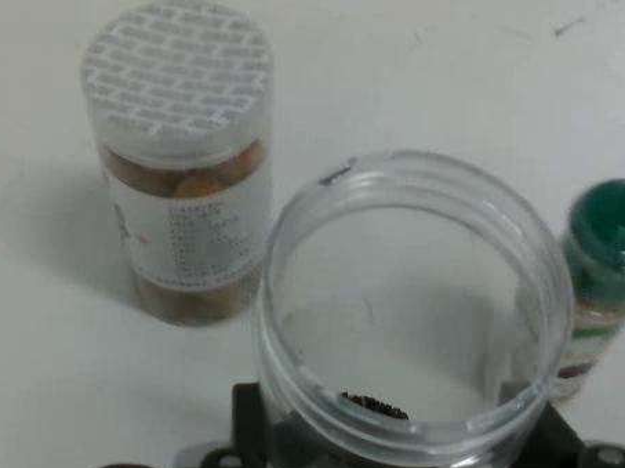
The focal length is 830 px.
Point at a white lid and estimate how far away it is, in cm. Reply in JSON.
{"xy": [175, 75], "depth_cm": 27.7}
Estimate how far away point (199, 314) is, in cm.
35.7
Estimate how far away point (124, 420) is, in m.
0.345
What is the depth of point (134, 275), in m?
0.349
